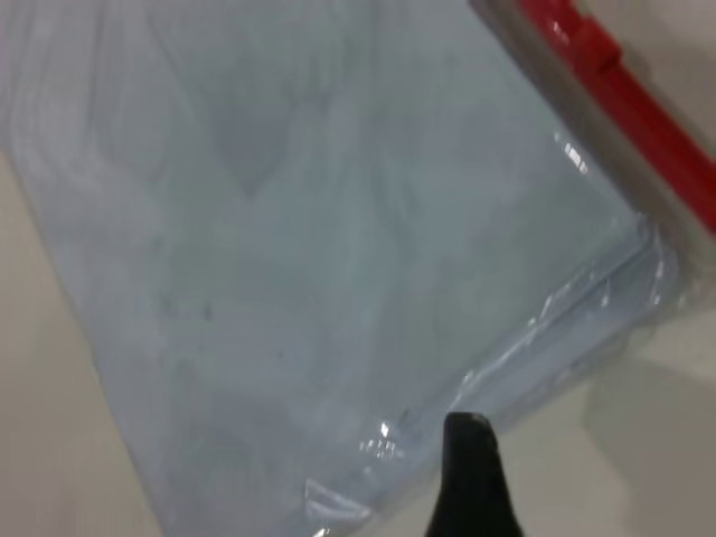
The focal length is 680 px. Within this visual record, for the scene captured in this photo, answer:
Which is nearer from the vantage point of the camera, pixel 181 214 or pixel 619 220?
pixel 619 220

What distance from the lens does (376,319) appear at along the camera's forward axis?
21.5cm

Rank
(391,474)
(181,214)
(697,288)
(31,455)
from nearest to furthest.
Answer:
(697,288) < (391,474) < (181,214) < (31,455)

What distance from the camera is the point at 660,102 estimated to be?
16.7 centimetres

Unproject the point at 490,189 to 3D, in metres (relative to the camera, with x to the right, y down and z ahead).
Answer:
(0.039, -0.024, 0.192)

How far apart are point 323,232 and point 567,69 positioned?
0.295 feet

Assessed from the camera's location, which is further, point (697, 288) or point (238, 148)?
point (238, 148)

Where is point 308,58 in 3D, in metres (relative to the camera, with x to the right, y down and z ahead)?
(-0.015, -0.072, 0.228)

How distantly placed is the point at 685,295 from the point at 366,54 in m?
0.117

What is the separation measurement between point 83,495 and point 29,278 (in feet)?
0.349

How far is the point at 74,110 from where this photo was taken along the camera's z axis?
12.03 inches

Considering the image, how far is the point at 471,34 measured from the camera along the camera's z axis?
19.4 centimetres

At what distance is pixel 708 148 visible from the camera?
0.161 m

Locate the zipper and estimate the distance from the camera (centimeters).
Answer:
[627,101], 15.4 centimeters

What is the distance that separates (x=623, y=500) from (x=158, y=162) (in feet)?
0.670

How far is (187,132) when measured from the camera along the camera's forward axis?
26.3cm

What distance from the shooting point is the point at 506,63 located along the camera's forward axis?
0.188 m

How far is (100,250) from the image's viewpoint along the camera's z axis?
29.8 centimetres
